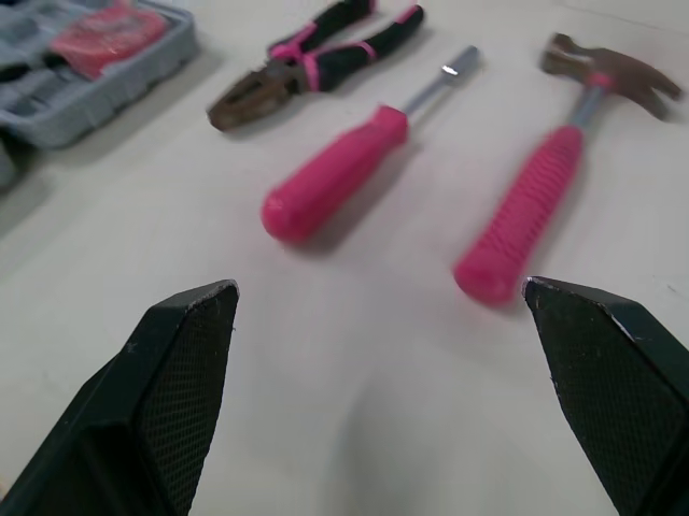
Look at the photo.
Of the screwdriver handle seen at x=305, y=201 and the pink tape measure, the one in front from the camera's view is the screwdriver handle.
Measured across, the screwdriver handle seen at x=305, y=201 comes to 22 mm.
